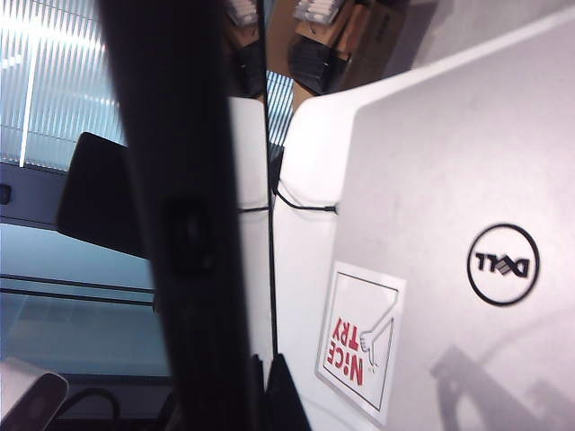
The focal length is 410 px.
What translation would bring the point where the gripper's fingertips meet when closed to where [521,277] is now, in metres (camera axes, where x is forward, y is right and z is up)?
(0.092, 0.114, 0.008)

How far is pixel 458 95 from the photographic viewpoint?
0.242 meters

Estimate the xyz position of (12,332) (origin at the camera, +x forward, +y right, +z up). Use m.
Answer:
(3.010, -2.066, -0.873)

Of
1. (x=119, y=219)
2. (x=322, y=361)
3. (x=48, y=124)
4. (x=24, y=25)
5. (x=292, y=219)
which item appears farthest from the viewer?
(x=48, y=124)

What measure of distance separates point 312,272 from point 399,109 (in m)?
0.190

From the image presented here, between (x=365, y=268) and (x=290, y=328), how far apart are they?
0.541 ft

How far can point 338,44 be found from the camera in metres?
1.613

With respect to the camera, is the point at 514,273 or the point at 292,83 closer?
the point at 514,273

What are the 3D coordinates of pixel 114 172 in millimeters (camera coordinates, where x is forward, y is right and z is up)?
(1371, -596, 138)

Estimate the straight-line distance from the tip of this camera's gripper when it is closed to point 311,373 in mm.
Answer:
298

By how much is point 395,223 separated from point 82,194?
125.5 cm

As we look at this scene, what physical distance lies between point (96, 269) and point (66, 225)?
7.144 feet

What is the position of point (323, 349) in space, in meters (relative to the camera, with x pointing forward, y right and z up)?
(0.334, 0.025, -0.111)

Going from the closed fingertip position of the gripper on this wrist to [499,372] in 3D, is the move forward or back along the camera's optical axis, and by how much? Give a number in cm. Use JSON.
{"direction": "forward", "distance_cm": 9.4}

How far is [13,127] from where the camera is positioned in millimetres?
2308

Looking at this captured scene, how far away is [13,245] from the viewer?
2.964 metres

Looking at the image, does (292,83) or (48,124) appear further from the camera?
(48,124)

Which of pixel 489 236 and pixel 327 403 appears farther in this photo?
pixel 327 403

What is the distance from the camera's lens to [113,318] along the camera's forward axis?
333.1 centimetres

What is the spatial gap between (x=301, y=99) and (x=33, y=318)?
267.8 cm

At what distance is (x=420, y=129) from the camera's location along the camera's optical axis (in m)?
0.269

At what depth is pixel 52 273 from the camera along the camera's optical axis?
3.127 metres

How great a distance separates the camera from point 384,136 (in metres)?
0.305

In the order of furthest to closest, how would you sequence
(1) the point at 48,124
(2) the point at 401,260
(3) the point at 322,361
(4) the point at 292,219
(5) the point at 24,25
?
(1) the point at 48,124 → (5) the point at 24,25 → (4) the point at 292,219 → (3) the point at 322,361 → (2) the point at 401,260

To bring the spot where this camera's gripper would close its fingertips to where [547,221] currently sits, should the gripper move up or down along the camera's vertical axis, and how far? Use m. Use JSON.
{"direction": "up", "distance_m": 0.034}

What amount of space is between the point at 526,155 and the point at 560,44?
0.171ft

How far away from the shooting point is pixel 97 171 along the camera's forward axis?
134.0cm
